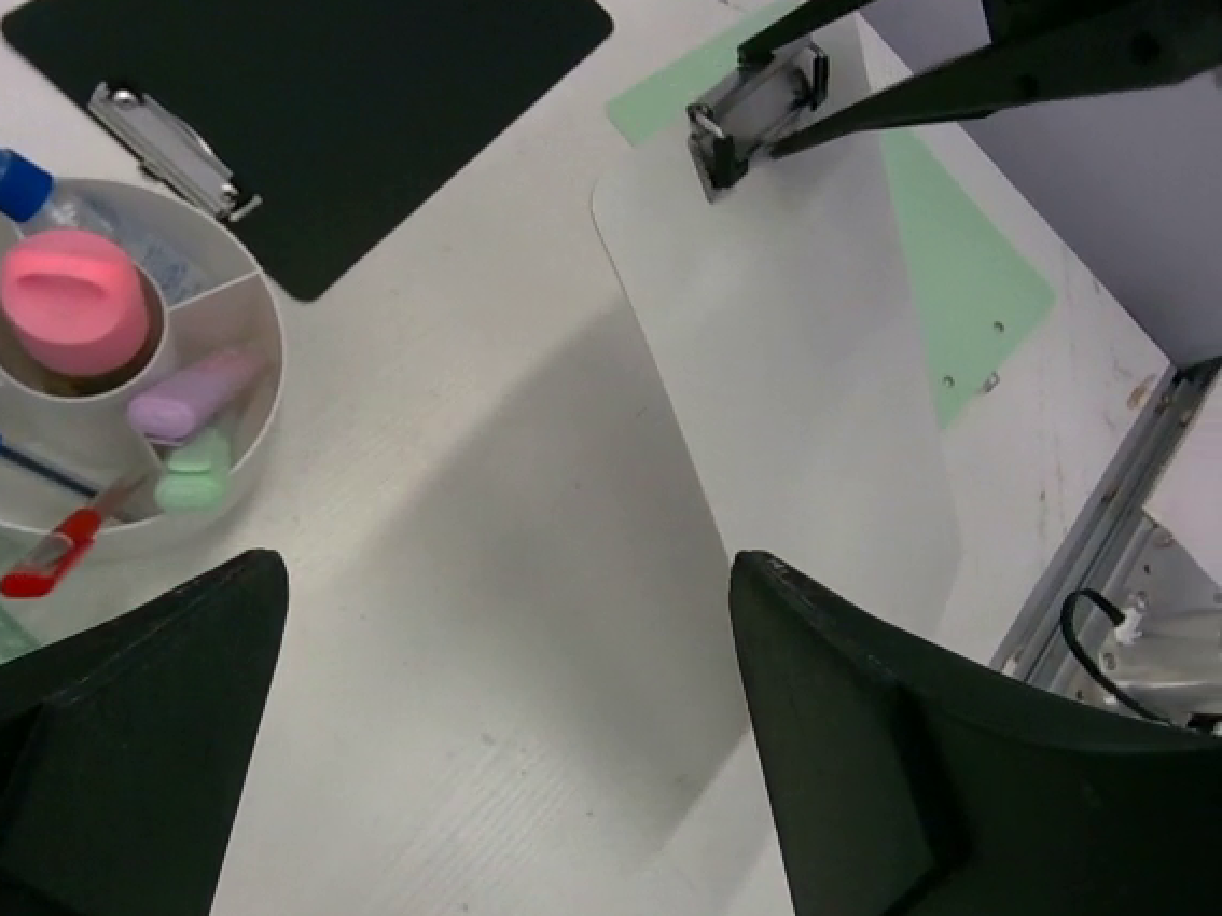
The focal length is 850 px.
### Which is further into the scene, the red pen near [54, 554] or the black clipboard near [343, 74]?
the black clipboard

